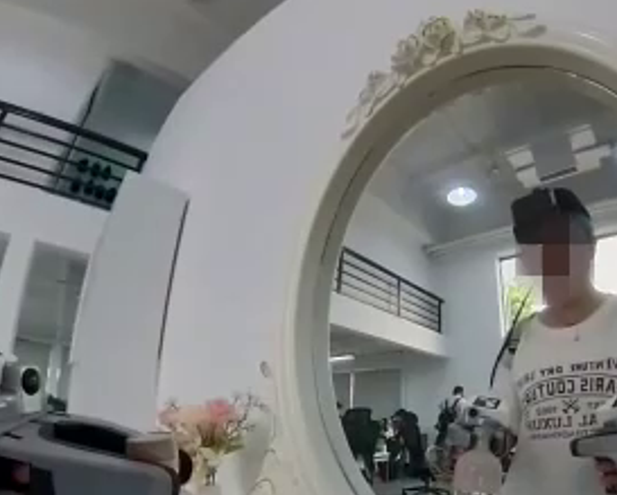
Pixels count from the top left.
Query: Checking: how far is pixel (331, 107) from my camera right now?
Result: Approx. 0.659 metres.
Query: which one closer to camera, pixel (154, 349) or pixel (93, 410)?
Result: Pixel (93, 410).
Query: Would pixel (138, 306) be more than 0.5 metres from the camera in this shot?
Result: Yes.
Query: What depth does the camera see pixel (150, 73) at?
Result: Approx. 4.616 metres.
